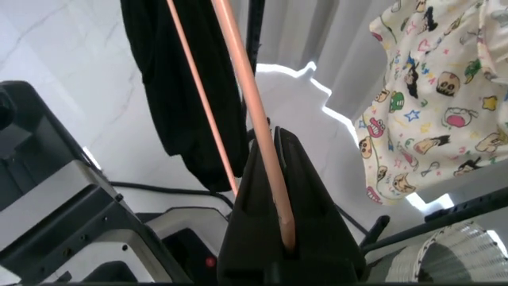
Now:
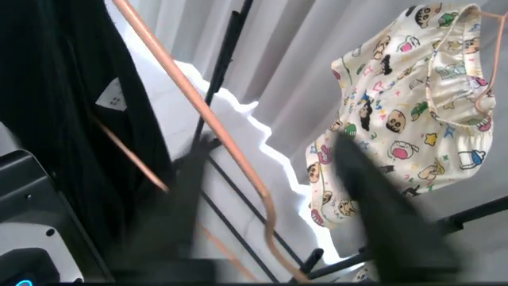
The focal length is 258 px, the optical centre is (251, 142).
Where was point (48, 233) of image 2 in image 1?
[123, 248]
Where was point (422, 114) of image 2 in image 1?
[476, 75]
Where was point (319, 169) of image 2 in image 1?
[371, 144]
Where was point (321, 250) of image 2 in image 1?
[387, 217]
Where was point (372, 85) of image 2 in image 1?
[416, 45]
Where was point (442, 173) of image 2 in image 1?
[505, 143]
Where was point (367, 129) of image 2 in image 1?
[415, 96]
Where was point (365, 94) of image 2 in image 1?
[409, 56]
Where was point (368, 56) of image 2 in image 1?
[410, 8]
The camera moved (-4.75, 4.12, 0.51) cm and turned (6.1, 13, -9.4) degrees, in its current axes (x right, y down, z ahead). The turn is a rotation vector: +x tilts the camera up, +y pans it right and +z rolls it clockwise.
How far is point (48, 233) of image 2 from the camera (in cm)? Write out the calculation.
Same point in image 1: (123, 248)
Lens distortion: small
Corrected for the turn = (123, 248) rotated by (-6.1, -13, 9.4) degrees = (6, 270)
Parallax in x = 6 - 48 = -42 px
Pixels from centre = 6 - 251 = -245 px
Depth = (focal length × move right - pixels from centre × move ahead) / parallax = (258 × (-4.75) - (-245) × 0.51) / (-42) = (-1225.5 - (-124.95)) / (-42) = -1100.55 / (-42) = 26.2 cm
